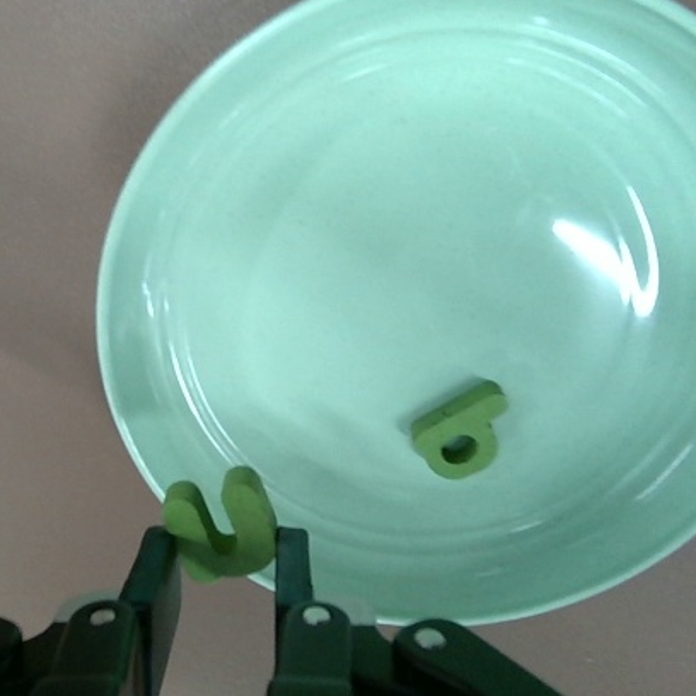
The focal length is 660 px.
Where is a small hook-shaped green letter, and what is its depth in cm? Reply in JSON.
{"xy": [214, 555], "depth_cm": 15.1}
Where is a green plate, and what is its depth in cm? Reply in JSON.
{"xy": [509, 171], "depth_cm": 18.7}
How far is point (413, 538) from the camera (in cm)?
23.2
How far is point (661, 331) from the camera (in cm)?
20.0
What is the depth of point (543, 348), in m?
0.21
